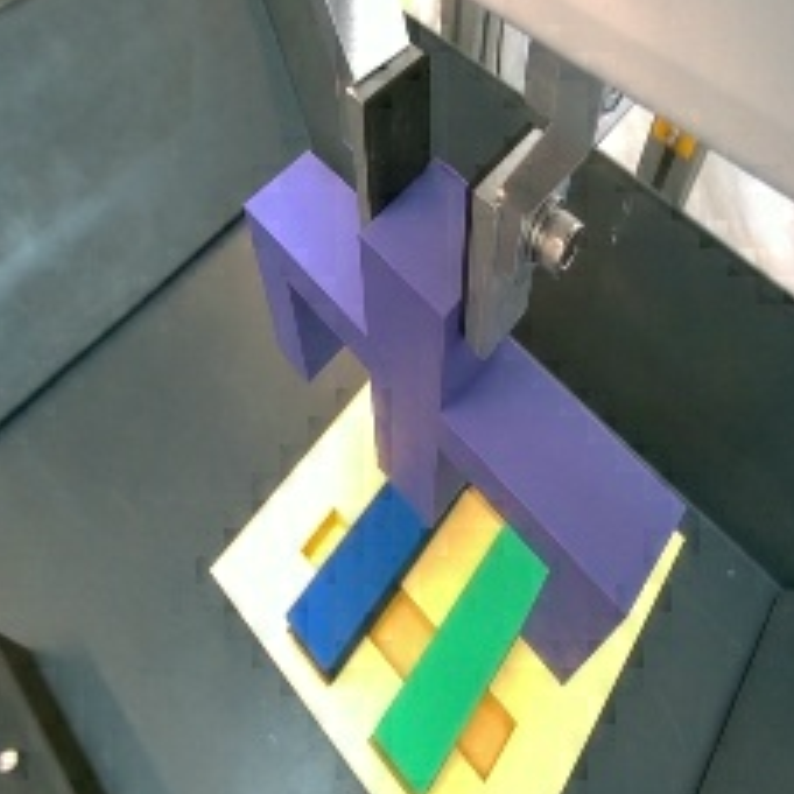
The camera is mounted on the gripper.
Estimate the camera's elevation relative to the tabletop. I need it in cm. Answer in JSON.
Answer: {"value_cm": 41.1}
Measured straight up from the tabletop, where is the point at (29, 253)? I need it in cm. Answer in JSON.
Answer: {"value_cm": 5.6}
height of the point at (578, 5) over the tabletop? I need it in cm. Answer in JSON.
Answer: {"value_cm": 37.2}
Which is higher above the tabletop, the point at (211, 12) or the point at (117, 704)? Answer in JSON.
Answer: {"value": "point at (211, 12)"}
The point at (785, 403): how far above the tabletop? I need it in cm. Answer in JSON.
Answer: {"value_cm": 11.0}
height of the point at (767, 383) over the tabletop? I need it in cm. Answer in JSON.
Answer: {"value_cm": 11.3}
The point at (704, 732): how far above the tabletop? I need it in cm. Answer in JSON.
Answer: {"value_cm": 0.0}
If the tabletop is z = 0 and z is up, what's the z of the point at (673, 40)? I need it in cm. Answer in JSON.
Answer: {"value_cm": 37.4}
